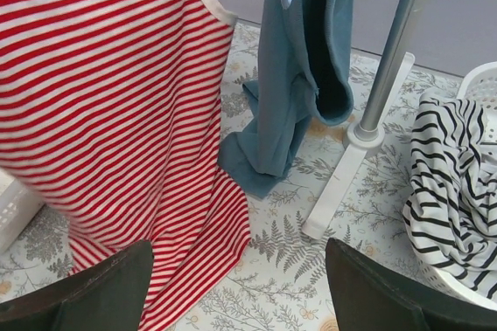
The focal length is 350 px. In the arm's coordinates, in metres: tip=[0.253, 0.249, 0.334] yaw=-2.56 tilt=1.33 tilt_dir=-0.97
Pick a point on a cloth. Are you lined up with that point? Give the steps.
Cloth: at (304, 40)
Where the gripper would land, going straight down: (263, 329)
Error right in the image ≈ 0.046 m
Error up in the image ≈ 0.181 m
Image right, in the arm's axes = (cos(yaw), sin(yaw)) = (cos(-2.56), sin(-2.56)) = (-0.836, -0.549)
Image up, in the arm's axes = (-sin(yaw), cos(yaw)) = (0.549, -0.836)
Move = error right · image right + error up · image up = 0.046 · (-0.836, -0.549) + 0.181 · (0.549, -0.836) = (0.061, -0.177) m
Goal = tip + move = (0.253, 0.249) + (0.061, -0.177) = (0.314, 0.072) m
Length of the move = √(0.061² + (-0.177)²) = 0.187 m
Lined up (within 0.02 m)? 0.187 ≥ 0.02, so no
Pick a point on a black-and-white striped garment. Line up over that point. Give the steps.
Black-and-white striped garment: at (485, 234)
Where the gripper would land, going straight down: (263, 329)
Error right in the image ≈ 0.281 m
Error up in the image ≈ 0.105 m
Image right, in the arm's axes = (cos(yaw), sin(yaw)) = (cos(-2.56), sin(-2.56)) = (-0.836, -0.549)
Image up, in the arm's axes = (-sin(yaw), cos(yaw)) = (0.549, -0.836)
Move = error right · image right + error up · image up = 0.281 · (-0.836, -0.549) + 0.105 · (0.549, -0.836) = (-0.177, -0.242) m
Goal = tip + move = (0.253, 0.249) + (-0.177, -0.242) = (0.076, 0.007) m
Length of the move = √((-0.177)² + (-0.242)²) = 0.300 m
Already lined up (within 0.02 m)? 0.300 ≥ 0.02, so no
